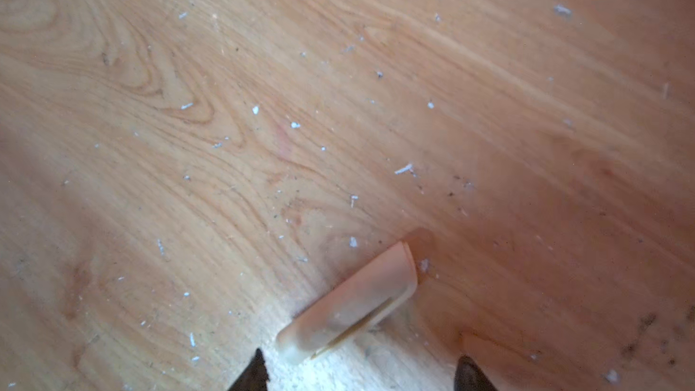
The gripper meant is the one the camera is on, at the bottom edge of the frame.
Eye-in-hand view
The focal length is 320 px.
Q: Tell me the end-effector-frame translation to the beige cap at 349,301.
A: 0.1 inches left, 0.1 inches up and 0.9 inches forward, gripper frame.
